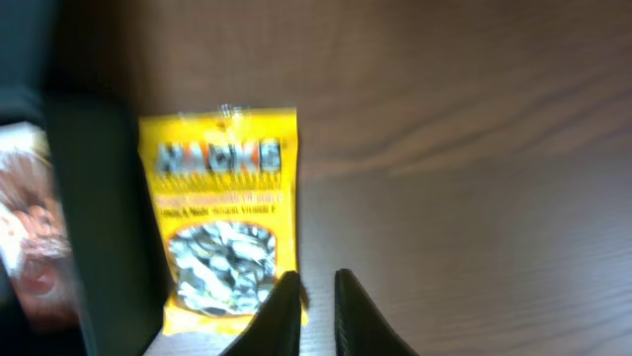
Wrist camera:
Less than 50 cm from the camera: is that where pixel column 576, row 286 is?
Yes
What depth would a depth sensor at the camera report for pixel column 57, row 235? Tell me briefly.
The depth at pixel column 57, row 235 is 22.3 cm.
What's the distance from my viewpoint to pixel column 158, row 315? Use a full sentence.
Looking through the camera, pixel column 158, row 315 is about 25.4 cm away.
Depth ordering question: pixel column 461, row 18 in front of pixel column 24, row 70 relative to the camera?
No
Need depth of pixel column 565, row 22 from the camera. Use a full sentence.
In this image, the depth of pixel column 565, row 22 is roughly 22.2 cm.
Depth to pixel column 538, row 312, please. Tell me briefly.
The depth of pixel column 538, row 312 is 26.5 cm.
Now find how far pixel column 538, row 312 is from pixel column 158, row 315. Use a full sentence.
A string stretched from pixel column 158, row 315 to pixel column 538, row 312 would measure 31.2 cm.
